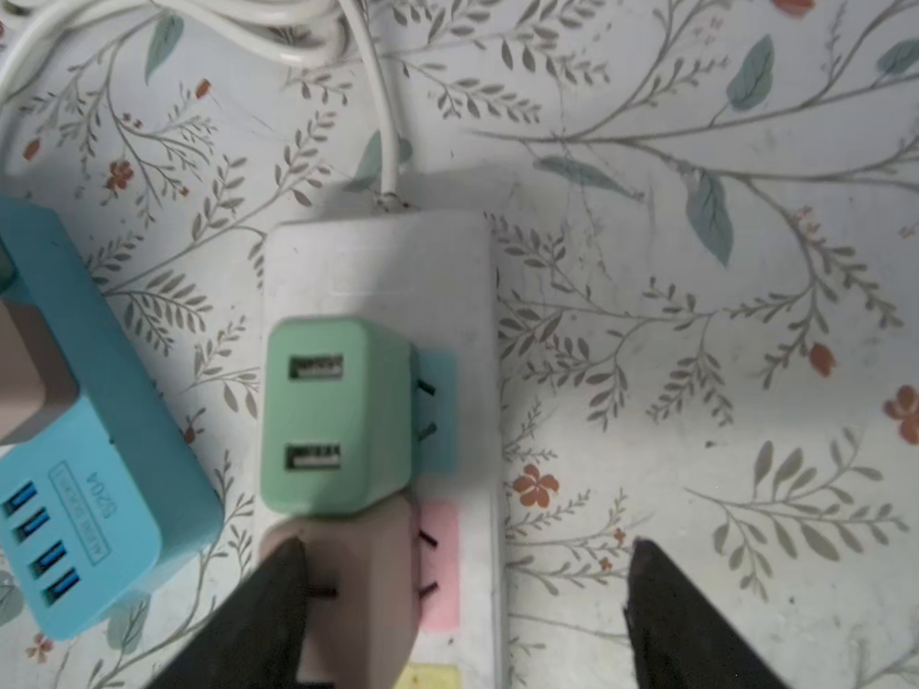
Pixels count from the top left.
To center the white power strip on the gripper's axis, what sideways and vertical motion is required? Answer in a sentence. In its own frame, the gripper should go toward the white power strip by 0.8 in to the left and 1.1 in up.
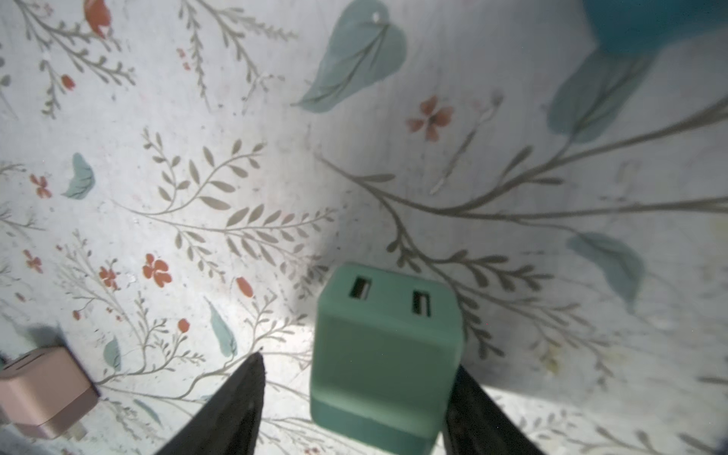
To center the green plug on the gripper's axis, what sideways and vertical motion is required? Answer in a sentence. In its own frame, the gripper should go toward the green plug by 0.4 in to the right and 1.2 in up.
